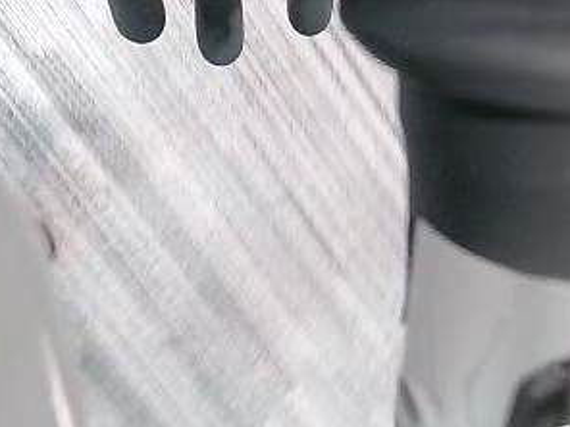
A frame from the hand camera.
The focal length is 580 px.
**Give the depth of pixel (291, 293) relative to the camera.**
63.9 cm.

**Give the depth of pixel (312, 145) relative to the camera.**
64.6 cm.

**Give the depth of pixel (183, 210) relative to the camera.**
57.6 cm.

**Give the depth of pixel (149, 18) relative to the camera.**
15.9 cm.

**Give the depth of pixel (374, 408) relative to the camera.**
69.6 cm.

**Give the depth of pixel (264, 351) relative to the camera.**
62.6 cm.

